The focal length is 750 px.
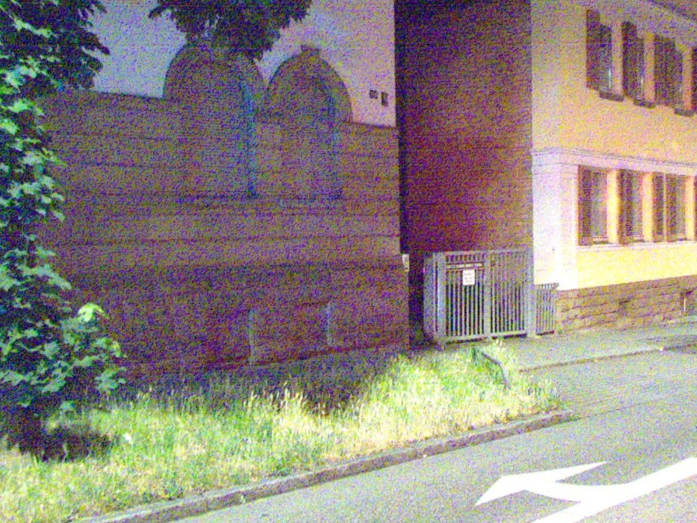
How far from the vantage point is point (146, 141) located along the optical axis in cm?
847

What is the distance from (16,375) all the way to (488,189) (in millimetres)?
12841

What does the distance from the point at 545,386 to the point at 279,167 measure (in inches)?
167

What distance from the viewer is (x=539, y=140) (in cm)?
1539

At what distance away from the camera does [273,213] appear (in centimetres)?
987

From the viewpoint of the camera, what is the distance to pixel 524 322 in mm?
14281

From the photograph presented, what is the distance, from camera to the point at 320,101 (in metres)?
10.6

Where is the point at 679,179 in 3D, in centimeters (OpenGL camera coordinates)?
(779, 188, -1860)

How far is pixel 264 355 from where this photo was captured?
382 inches

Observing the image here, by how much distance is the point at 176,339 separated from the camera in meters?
8.68

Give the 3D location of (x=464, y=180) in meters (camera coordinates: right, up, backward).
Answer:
(2.48, 1.69, -16.66)

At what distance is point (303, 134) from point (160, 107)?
2.39 meters

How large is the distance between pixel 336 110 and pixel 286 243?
2.10m

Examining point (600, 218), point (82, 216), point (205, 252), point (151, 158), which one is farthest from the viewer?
point (600, 218)

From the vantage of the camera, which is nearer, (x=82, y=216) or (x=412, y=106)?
(x=82, y=216)

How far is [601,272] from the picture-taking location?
1612 centimetres

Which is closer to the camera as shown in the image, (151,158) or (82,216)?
(82,216)

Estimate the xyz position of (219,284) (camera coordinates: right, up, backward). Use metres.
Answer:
(-1.60, -0.27, -9.14)

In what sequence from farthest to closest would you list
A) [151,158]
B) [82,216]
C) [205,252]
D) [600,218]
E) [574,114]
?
[600,218] > [574,114] > [205,252] > [151,158] > [82,216]

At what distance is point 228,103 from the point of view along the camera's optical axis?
9.49 metres

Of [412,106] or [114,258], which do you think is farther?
[412,106]

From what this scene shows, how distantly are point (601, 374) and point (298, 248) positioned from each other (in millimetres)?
4386

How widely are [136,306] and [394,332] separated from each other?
4436mm
